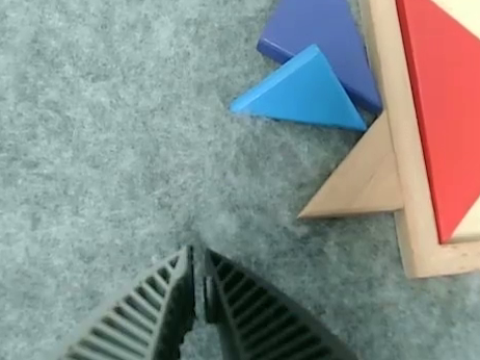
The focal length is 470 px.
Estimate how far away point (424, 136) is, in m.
0.157
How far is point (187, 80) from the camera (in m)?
0.157
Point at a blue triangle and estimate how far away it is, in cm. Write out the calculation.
Position in the image: (302, 93)
Edge pixels: (297, 121), (307, 47)
Apparent span = sqrt((307 - 297)^2 + (121 - 47)^2) = 75 px
Real span ≈ 2.4 cm
Depth = focal length * real span / apparent span = 470 * 2.4 / 75 = 15.0 cm
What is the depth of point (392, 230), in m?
0.155
